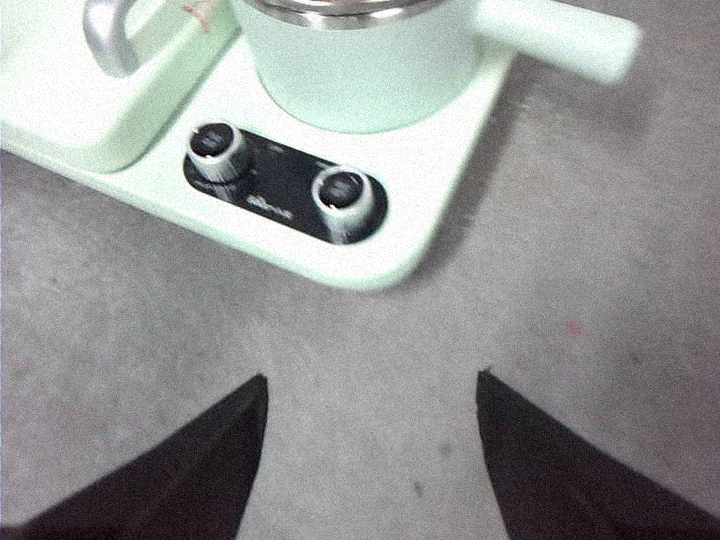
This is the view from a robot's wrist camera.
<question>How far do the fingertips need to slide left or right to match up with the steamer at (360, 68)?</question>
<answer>left 0.5cm</answer>
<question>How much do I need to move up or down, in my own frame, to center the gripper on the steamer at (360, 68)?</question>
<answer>up 7.4cm</answer>
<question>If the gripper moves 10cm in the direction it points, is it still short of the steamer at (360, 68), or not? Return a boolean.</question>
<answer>true</answer>
